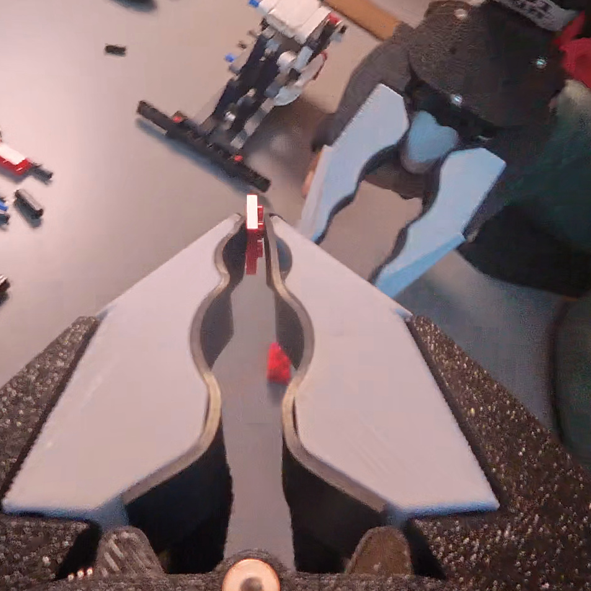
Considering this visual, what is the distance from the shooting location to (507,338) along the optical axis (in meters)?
0.38

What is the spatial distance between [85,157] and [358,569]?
28.4 centimetres

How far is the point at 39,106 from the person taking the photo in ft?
0.95

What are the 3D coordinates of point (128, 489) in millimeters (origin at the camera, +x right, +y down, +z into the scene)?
(-22, 25, 66)

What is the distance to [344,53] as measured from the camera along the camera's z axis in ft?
1.93

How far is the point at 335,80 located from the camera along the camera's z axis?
1.721 feet

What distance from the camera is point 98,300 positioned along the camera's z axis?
234mm

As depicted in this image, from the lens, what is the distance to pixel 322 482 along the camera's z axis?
0.07 metres

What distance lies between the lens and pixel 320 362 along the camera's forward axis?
0.09 metres

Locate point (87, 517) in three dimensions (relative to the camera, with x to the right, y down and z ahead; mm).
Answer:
(-26, 28, 63)

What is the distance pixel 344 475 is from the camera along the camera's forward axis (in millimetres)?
70

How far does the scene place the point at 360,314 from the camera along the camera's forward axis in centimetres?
9.9

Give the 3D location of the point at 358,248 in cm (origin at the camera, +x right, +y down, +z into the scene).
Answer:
(4.4, -3.5, 36.2)
